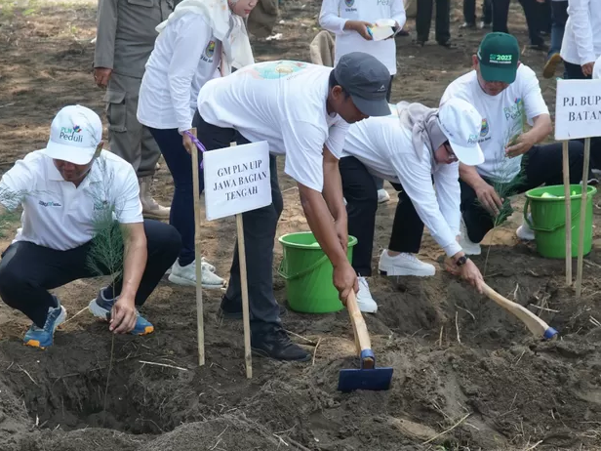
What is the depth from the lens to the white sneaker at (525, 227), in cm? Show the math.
Edge pixels: (522, 215), (522, 240)
Physical size parallel to the image plane ~ 16.2 cm
Size in pixels = 240 - 215 = 25 px
Focal length ~ 980 px
Depth = focal length * physical size / size in pixels = 980 * 16.2 / 25 = 635.0 cm
